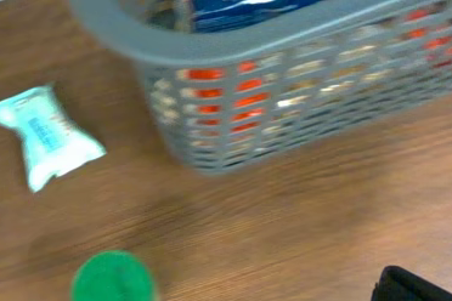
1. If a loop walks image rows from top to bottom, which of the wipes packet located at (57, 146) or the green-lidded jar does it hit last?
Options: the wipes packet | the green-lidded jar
the green-lidded jar
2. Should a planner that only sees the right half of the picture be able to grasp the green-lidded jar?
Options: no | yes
no
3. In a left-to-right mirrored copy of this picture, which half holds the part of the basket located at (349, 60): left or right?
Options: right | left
left
